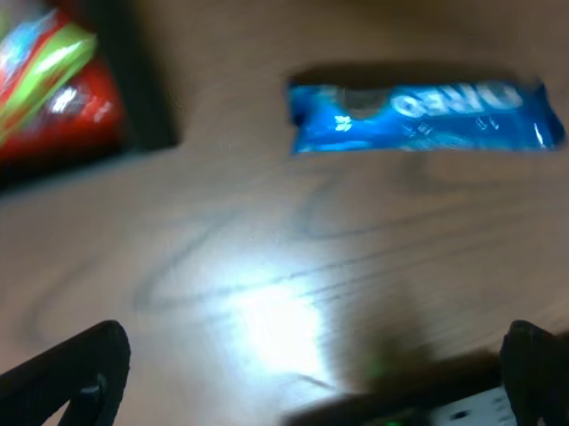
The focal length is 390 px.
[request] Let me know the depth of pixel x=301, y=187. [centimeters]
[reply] about 29.2 centimeters
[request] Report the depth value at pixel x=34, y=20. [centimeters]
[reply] about 22.5 centimeters
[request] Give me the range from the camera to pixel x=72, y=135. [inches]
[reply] about 10.9 inches
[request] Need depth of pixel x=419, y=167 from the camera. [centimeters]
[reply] about 28.7 centimeters
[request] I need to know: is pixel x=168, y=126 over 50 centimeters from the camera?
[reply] no
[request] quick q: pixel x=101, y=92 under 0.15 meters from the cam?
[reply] no
